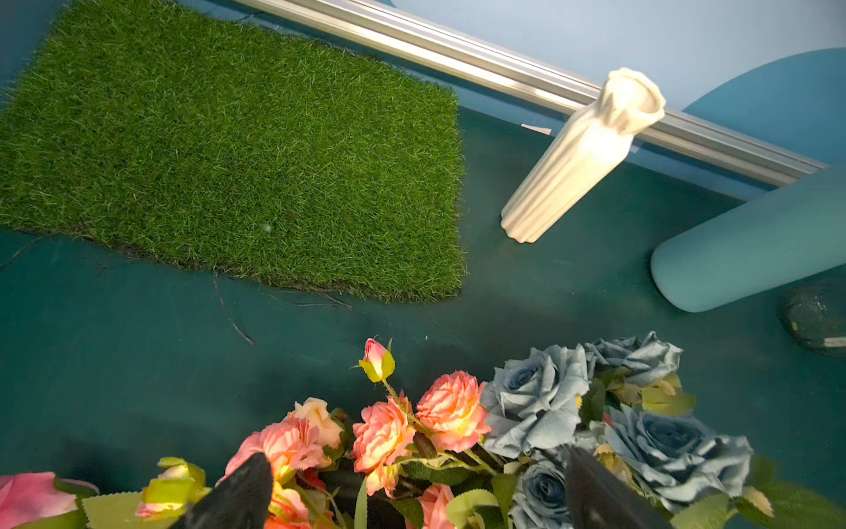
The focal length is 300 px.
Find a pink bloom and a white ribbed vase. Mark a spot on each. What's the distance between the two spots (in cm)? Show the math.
Pink bloom: at (450, 412), depth ~ 24.1 cm
White ribbed vase: at (588, 149), depth ~ 24.2 cm
Difference across the image ~ 23.0 cm
Depth difference = 24.2 - 24.1 = 0.1 cm
Straight-line distance = sqrt(difference across the image**2 + depth difference**2) = sqrt(23.0**2 + 0.1**2) = 23.0 cm
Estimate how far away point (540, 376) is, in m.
0.222
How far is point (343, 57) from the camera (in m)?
0.390
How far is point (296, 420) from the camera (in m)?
0.217
